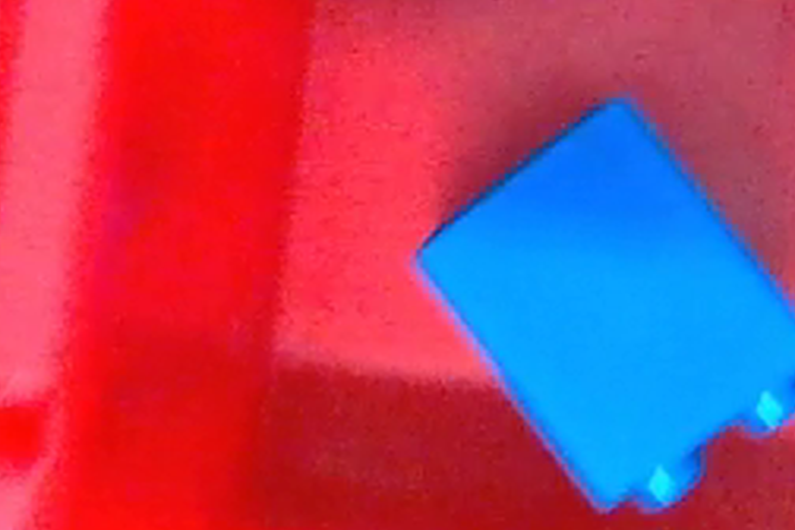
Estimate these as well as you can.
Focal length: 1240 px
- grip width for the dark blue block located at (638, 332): 31 mm
